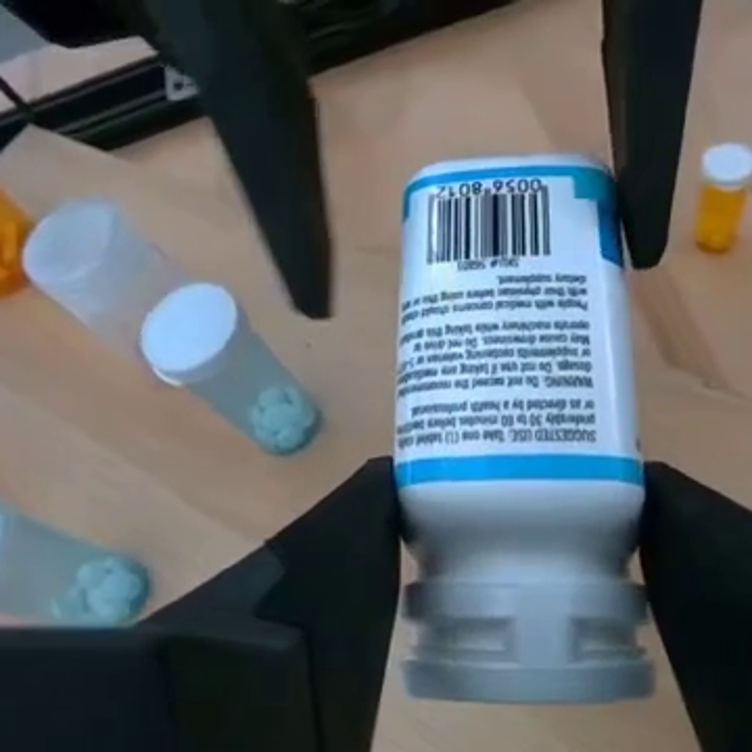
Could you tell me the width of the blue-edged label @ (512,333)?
Roughly 3.5 centimetres.
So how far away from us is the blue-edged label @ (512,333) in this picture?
Roughly 10.0 centimetres.
